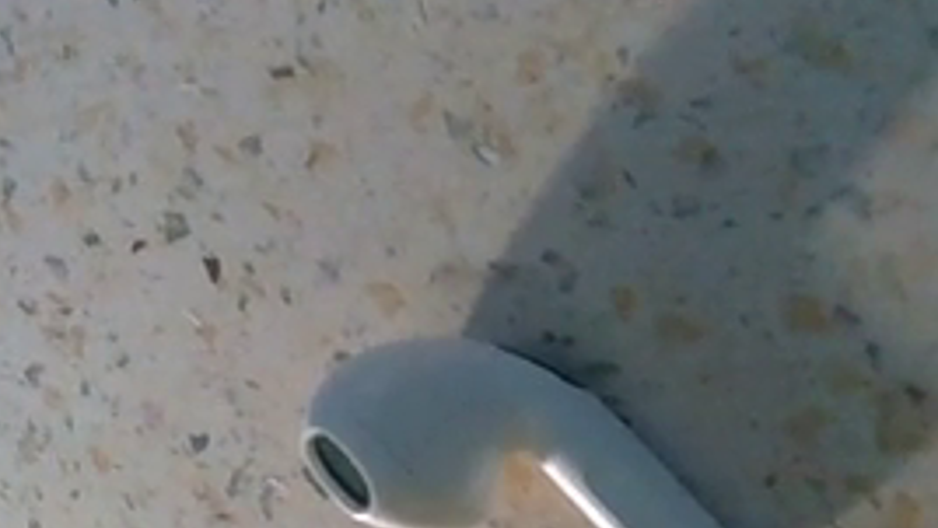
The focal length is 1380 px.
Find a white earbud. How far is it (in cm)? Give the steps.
Position in the image: (418, 421)
Opposite edges: (313, 405), (703, 507)
Size in pixels = sqrt((703 - 313)**2 + (507 - 405)**2) = 403 px
Real size ~ 2.8 cm
Depth = focal length * real size / size in pixels = 1380 * 2.8 / 403 = 9.6 cm
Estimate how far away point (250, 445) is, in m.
0.124
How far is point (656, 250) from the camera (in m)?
0.097
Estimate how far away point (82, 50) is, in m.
0.127
